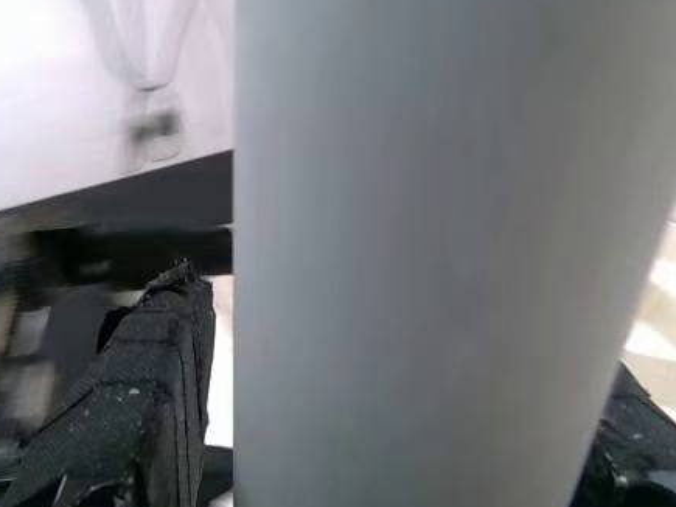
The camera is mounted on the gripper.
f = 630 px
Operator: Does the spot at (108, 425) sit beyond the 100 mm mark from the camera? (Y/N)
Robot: N.
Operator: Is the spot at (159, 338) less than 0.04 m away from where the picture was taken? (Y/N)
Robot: N.
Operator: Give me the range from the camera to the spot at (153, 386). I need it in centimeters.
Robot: 6.8 cm.
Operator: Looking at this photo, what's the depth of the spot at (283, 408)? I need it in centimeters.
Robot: 6.1 cm.
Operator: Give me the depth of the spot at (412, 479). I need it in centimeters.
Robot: 5.9 cm.
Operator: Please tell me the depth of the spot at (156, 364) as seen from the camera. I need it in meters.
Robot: 0.071 m.
